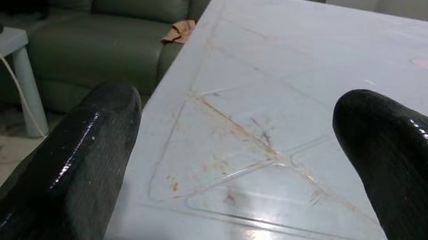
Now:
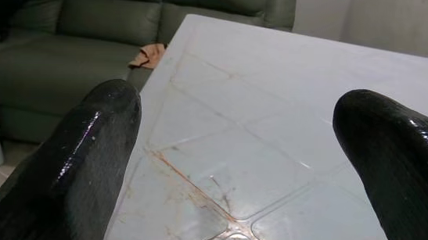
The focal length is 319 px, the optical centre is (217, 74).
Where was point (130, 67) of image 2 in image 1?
[163, 42]
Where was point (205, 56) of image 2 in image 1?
[239, 22]
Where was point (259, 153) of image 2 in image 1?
[296, 102]
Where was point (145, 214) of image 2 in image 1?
[192, 143]
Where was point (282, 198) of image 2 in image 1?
[319, 137]
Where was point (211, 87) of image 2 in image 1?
[247, 48]
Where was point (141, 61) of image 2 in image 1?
[173, 36]
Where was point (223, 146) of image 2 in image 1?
[261, 95]
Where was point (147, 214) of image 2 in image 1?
[194, 143]
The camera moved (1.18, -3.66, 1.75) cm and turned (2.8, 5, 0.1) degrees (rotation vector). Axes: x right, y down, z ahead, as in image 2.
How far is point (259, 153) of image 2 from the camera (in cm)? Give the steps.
Match in image 1: (296, 102)
Lens distortion: small
Corrected for the turn = (296, 102) rotated by (-2.8, -5, -0.1) degrees = (267, 117)
Shift in y = 117 - 153 = -36 px
Pixels from centre = 117 - 74 = 43 px
Depth = (focal length * move down - pixels from centre * move ahead) / shift = (319 * (-3.66) - 43 * 1.75) / (-36) = (-1167.54 - 75.25) / (-36) = -1242.79 / (-36) = 34.5 cm
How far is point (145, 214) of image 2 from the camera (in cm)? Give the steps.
Match in image 1: (192, 143)
Lens distortion: small
Corrected for the turn = (192, 143) rotated by (-2.8, -5, -0.1) degrees = (163, 160)
Shift in y = 160 - 214 = -54 px
Pixels from centre = 160 - 74 = 86 px
Depth = (focal length * move down - pixels from centre * move ahead) / shift = (319 * (-3.66) - 86 * 1.75) / (-54) = (-1167.54 - 150.5) / (-54) = -1318.04 / (-54) = 24.4 cm
